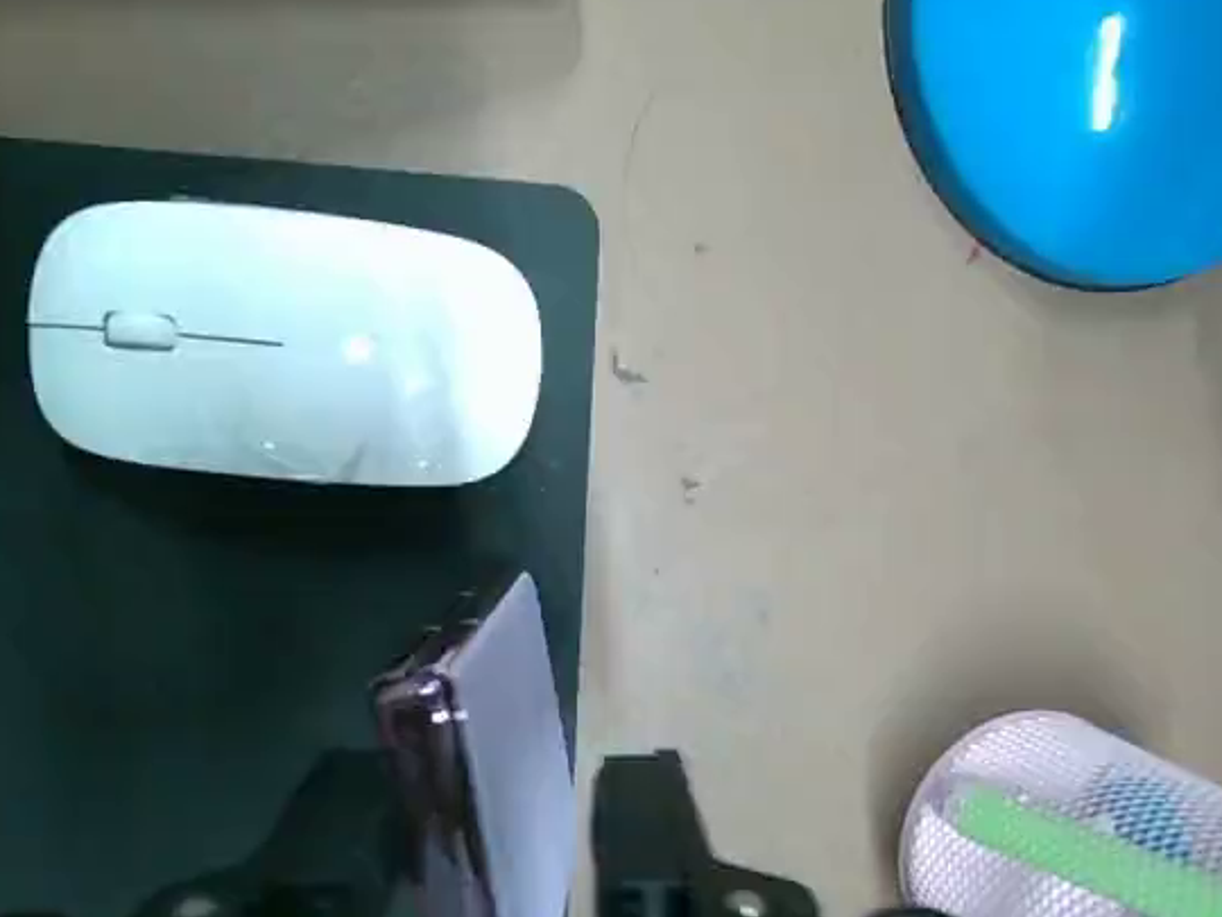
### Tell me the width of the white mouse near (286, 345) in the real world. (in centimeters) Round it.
6 cm

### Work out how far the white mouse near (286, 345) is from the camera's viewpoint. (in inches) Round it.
7 in

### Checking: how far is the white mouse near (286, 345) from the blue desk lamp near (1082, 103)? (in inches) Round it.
8 in

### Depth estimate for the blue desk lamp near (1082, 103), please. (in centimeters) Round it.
23 cm

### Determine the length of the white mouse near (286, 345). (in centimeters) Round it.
11 cm

